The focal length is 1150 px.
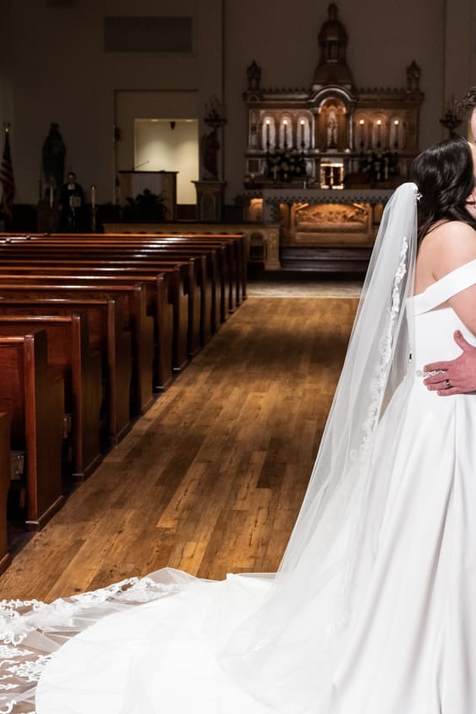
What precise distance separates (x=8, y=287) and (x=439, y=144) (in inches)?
151

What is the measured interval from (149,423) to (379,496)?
3671 millimetres

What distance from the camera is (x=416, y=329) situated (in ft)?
9.07

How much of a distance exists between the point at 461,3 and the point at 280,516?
1494 cm

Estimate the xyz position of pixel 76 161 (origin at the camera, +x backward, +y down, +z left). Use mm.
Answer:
(-19005, -3183, 2620)

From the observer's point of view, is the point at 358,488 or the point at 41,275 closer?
the point at 358,488

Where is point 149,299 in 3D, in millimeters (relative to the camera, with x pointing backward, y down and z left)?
(-7061, -351, 539)

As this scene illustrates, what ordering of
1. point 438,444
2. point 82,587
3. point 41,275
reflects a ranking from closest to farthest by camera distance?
point 438,444 → point 82,587 → point 41,275

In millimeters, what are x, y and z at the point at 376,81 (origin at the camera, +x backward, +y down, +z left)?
(-18529, -4417, -2218)

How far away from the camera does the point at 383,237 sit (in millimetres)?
2783

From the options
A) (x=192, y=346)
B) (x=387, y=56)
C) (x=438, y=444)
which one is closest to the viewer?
(x=438, y=444)

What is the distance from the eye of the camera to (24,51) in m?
18.7

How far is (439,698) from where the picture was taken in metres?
2.53

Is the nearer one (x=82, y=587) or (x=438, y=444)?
(x=438, y=444)

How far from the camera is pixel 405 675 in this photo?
2.54 meters

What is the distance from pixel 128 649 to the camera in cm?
315

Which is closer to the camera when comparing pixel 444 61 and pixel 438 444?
pixel 438 444

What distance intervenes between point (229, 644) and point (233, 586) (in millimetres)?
487

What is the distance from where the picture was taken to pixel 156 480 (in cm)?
512

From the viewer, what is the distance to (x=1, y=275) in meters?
6.94

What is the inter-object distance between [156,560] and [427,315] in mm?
1736

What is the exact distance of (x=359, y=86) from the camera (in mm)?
18570

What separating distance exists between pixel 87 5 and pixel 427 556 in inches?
685
